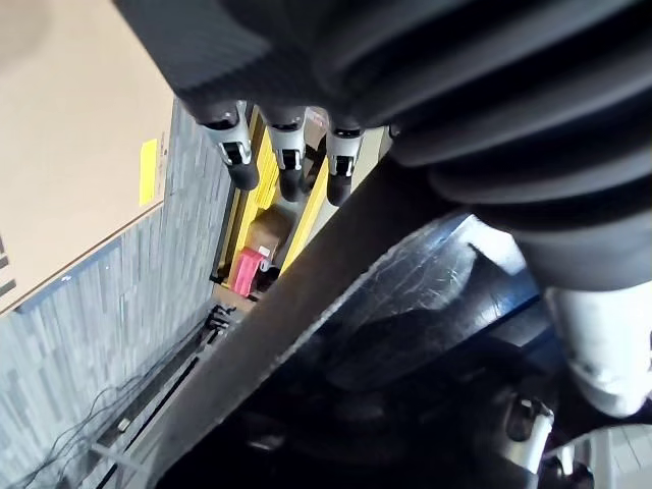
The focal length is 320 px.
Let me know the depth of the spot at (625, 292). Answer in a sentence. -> The spot at (625, 292) appears at a camera distance of 2.9 inches.
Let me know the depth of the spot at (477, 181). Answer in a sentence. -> The spot at (477, 181) appears at a camera distance of 2.3 inches.
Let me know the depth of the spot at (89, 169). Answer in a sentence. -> The spot at (89, 169) appears at a camera distance of 15.6 inches.
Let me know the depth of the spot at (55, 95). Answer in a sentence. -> The spot at (55, 95) appears at a camera distance of 11.4 inches.
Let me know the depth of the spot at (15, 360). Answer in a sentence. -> The spot at (15, 360) appears at a camera distance of 40.4 inches.
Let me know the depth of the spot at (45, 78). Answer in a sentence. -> The spot at (45, 78) appears at a camera distance of 10.5 inches.
